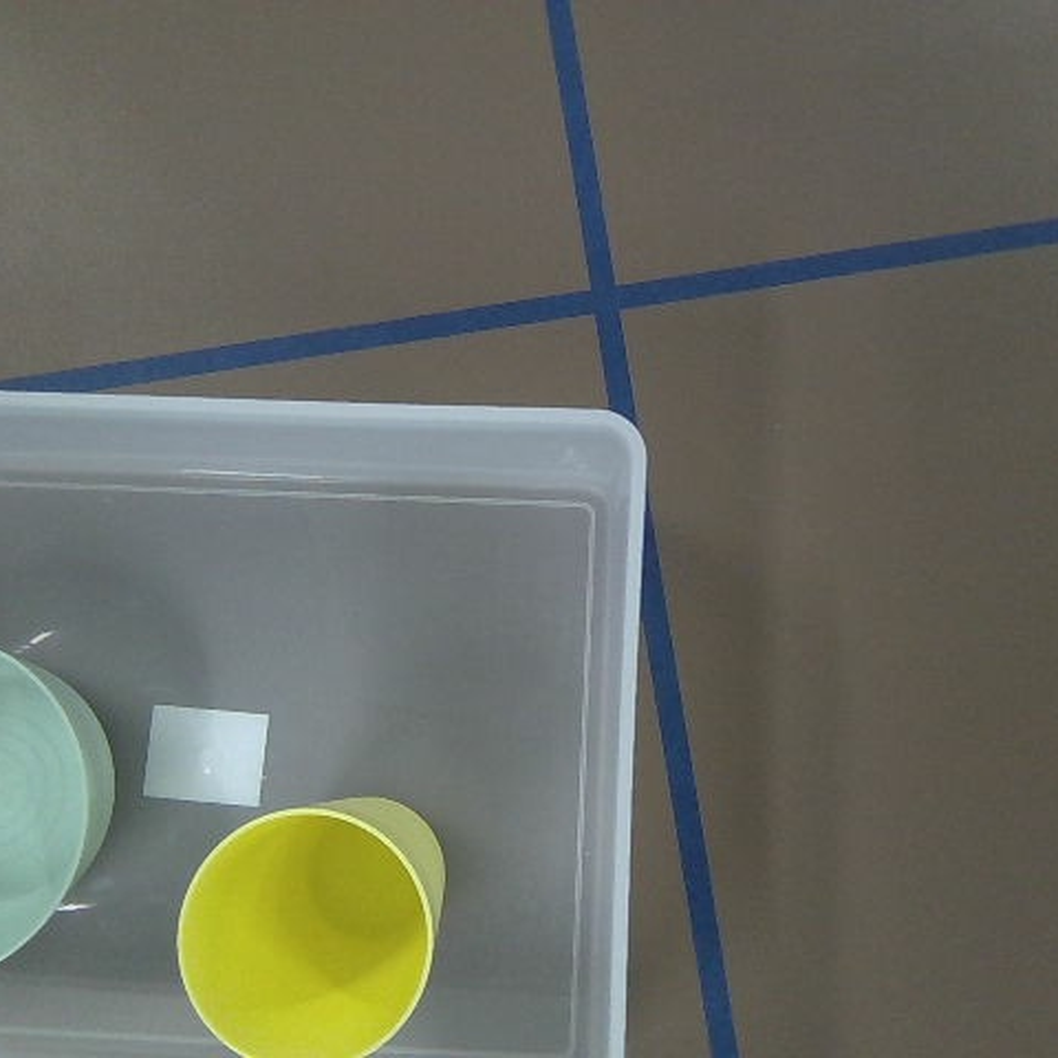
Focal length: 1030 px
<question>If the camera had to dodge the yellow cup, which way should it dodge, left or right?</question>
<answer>Right.</answer>
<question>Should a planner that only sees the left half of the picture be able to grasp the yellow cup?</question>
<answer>Yes.</answer>
